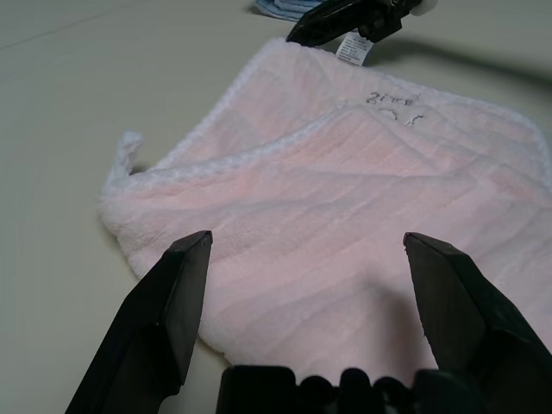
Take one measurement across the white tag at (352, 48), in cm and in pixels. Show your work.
True size ≈ 2.8 cm
Edges: (341, 42), (366, 55)
Size in pixels = √((366 − 341)² + (55 − 42)²) = 28 px
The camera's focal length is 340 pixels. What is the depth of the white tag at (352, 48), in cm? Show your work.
Distance from the camera = focal length × true size / size in pixels = 340 × 2.8 / 28 = 34.0 cm
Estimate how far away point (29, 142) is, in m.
0.233
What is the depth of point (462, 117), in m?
0.281
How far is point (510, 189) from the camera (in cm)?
22.1
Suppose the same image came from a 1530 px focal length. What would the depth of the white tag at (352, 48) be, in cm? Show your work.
Distance from the camera = focal length × true size / size in pixels = 1530 × 2.8 / 28 = 153.0 cm
